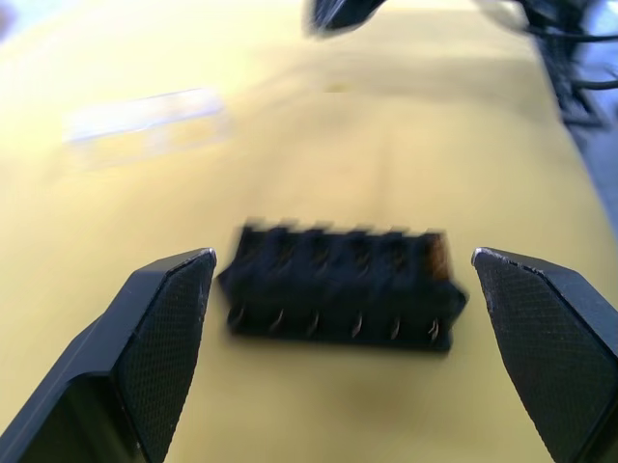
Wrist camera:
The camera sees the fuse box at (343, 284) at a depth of 15.0 centimetres.
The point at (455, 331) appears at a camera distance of 16.3 centimetres.
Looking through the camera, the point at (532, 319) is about 7.6 centimetres away.
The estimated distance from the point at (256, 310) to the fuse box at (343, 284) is 3.6 centimetres.
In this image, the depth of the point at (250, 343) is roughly 15.9 centimetres.
